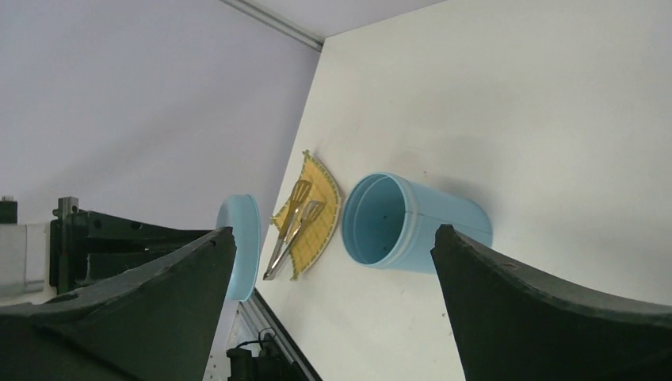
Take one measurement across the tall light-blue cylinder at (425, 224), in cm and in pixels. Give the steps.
Actual size ≈ 18.2 cm
Opposite edges: (343, 217), (491, 230)
Size in the image = √((491 - 343)² + (230 - 217)²) = 149 px
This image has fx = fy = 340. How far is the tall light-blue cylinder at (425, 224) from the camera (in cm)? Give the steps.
Depth = focal length · actual size / size in the image = 340 · 18.2 / 149 = 41.5 cm
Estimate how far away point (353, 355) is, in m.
0.57
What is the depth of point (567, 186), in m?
0.36
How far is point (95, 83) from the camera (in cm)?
71.6
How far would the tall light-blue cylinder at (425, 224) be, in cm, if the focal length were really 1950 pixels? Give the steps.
Depth = focal length · actual size / size in the image = 1950 · 18.2 / 149 = 238.2 cm
